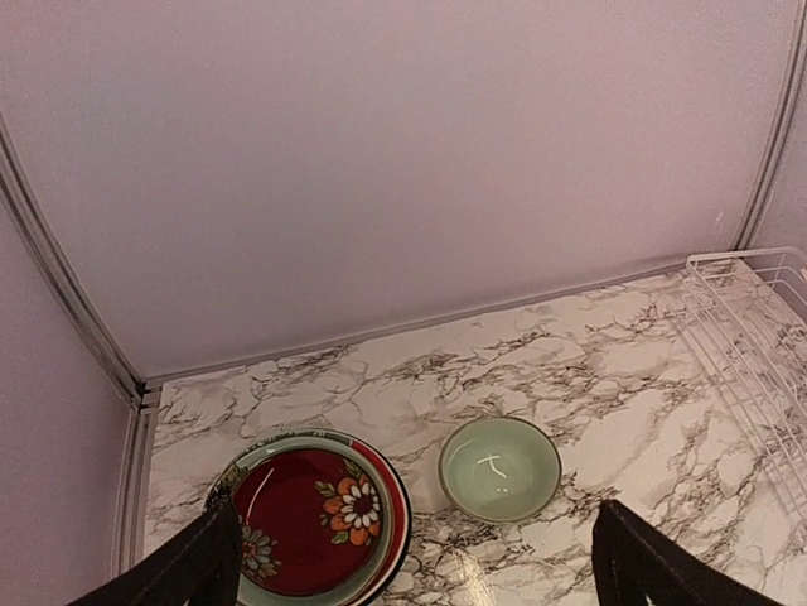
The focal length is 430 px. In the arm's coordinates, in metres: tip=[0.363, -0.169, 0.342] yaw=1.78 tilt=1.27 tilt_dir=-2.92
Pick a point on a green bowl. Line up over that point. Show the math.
Green bowl: at (499, 463)
Spot straight below the gripper: below the picture
Gap right in the picture ≈ 0.076 m
Gap up in the picture ≈ 0.176 m
Picture right, in the arm's axes = (cos(yaw), sin(yaw)) = (cos(1.78), sin(1.78)) = (-0.208, 0.978)
Picture up, in the arm's axes = (-sin(yaw), cos(yaw)) = (-0.978, -0.208)
Move = gap right · picture right + gap up · picture up = 0.076 · (-0.208, 0.978) + 0.176 · (-0.978, -0.208) = (-0.188, 0.038) m
Goal = tip + move = (0.363, -0.169) + (-0.188, 0.038) = (0.175, -0.131) m
Distance to move = √((-0.188)² + 0.038²) = 0.192 m
Lined up before the move (within 0.02 m)? 0.192 ≥ 0.02, so no
